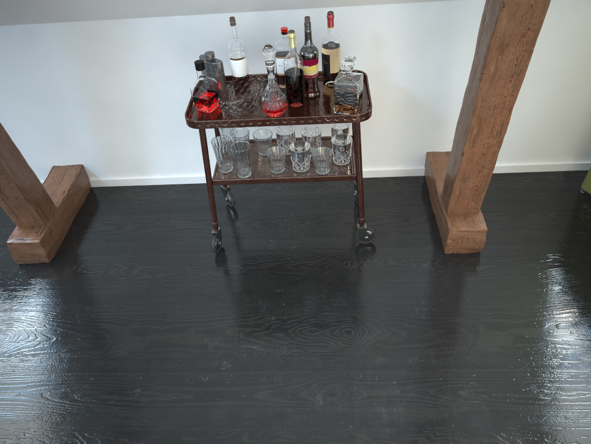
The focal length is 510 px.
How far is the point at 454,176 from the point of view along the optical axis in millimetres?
2232

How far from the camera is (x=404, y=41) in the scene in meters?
2.37

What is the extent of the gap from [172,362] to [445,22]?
1.90 meters

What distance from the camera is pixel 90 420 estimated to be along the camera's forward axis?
1.91 meters

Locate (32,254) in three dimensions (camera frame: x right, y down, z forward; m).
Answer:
(-1.29, 0.16, 2.50)

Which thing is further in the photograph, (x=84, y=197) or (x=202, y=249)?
(x=84, y=197)

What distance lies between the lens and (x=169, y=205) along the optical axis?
283 centimetres

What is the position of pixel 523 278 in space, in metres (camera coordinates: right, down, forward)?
(1.01, 0.25, 2.28)

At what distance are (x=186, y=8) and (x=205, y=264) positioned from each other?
1.17 m

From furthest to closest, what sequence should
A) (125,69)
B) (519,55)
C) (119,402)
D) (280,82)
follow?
(125,69), (280,82), (119,402), (519,55)

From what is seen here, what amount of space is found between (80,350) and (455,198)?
69.1 inches

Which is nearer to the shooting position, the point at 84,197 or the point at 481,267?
the point at 481,267

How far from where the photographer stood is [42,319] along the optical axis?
7.50 ft

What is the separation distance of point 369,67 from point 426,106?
365 mm

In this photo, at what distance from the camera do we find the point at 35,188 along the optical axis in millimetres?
2451

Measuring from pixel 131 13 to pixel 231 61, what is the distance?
55 centimetres

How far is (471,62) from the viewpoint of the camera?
243cm

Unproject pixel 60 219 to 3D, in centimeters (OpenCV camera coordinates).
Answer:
(-121, -1, 264)

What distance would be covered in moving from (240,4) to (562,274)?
186 cm

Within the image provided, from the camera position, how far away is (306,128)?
2.37 meters

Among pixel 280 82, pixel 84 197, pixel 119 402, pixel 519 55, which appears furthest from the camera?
pixel 84 197

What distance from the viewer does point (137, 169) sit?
2.92 meters

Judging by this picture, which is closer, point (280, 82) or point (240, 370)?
point (240, 370)
